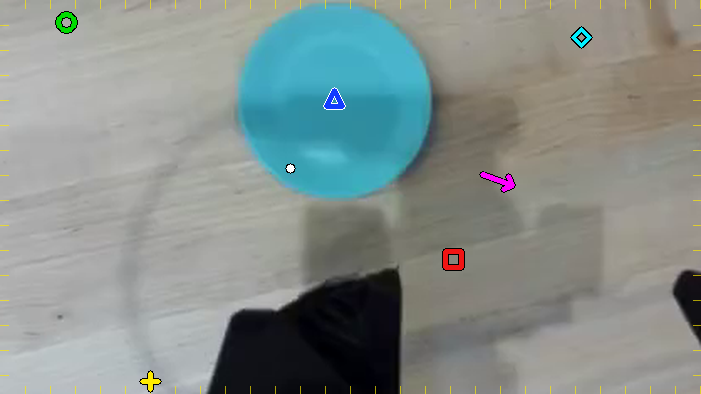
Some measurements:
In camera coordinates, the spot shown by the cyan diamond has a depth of 0.38 meters.
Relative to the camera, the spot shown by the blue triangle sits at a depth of 0.38 meters.
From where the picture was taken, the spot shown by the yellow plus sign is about 0.39 meters away.
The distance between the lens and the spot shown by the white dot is 0.38 meters.
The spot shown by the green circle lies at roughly 0.38 meters from the camera.
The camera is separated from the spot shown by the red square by 0.39 meters.
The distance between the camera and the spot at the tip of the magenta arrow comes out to 0.38 meters.
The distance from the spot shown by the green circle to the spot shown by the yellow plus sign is 0.22 meters.
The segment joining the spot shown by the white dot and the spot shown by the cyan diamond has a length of 0.20 meters.
